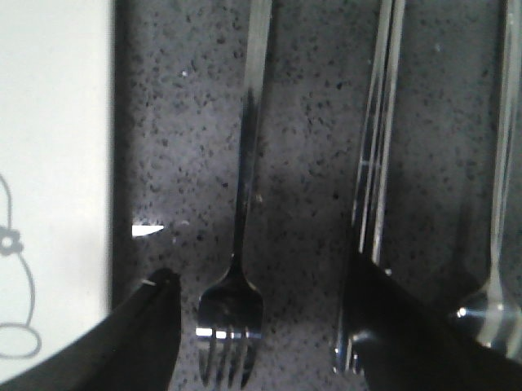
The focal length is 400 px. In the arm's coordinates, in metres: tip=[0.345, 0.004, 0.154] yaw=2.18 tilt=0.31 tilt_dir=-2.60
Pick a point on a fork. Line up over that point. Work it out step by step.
Fork: pixel (237, 270)
Going straight down, the gripper lands at: (265, 263)
Offset right in the image ≈ -0.010 m
Offset up in the image ≈ -0.002 m
Image right, in the arm's axes = (cos(yaw), sin(yaw)) = (cos(2.18), sin(2.18)) = (-0.572, 0.820)
Image up, in the arm's axes = (-sin(yaw), cos(yaw)) = (-0.820, -0.572)
Move = offset right × image right + offset up × image up = -0.010 × (-0.572, 0.820) + (-0.002) × (-0.820, -0.572) = (0.007, -0.007) m
Goal = tip + move = (0.345, 0.004) + (0.007, -0.007) = (0.352, -0.003) m
Distance to move = √(0.007² + (-0.007)²) = 0.010 m
Lined up already (within 0.02 m)? 0.010 < 0.02, so yes
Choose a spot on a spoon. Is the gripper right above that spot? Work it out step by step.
Spoon: pixel (499, 245)
Going straight down, the gripper lands at: (265, 263)
Offset right in the image ≈ 0.093 m
Offset up in the image ≈ 0.004 m
Image right, in the arm's axes = (cos(yaw), sin(yaw)) = (cos(2.18), sin(2.18)) = (-0.572, 0.820)
Image up, in the arm's axes = (-sin(yaw), cos(yaw)) = (-0.820, -0.572)
Move = offset right × image right + offset up × image up = 0.093 × (-0.572, 0.820) + 0.004 × (-0.820, -0.572) = (-0.056, 0.074) m
Goal = tip + move = (0.345, 0.004) + (-0.056, 0.074) = (0.289, 0.078) m
Distance to move = √((-0.056)² + 0.074²) = 0.093 m
Lined up (within 0.02 m)? 0.093 ≥ 0.02, so no
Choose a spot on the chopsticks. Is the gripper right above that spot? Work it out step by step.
Chopsticks: pixel (377, 163)
Going straight down, the gripper lands at: (265, 263)
Offset right in the image ≈ 0.044 m
Offset up in the image ≈ 0.038 m
Image right, in the arm's axes = (cos(yaw), sin(yaw)) = (cos(2.18), sin(2.18)) = (-0.572, 0.820)
Image up, in the arm's axes = (-sin(yaw), cos(yaw)) = (-0.820, -0.572)
Move = offset right × image right + offset up × image up = 0.044 × (-0.572, 0.820) + 0.038 × (-0.820, -0.572) = (-0.056, 0.014) m
Goal = tip + move = (0.345, 0.004) + (-0.056, 0.014) = (0.289, 0.018) m
Distance to move = √((-0.056)² + 0.014²) = 0.058 m
Lined up (within 0.02 m)? 0.058 ≥ 0.02, so no
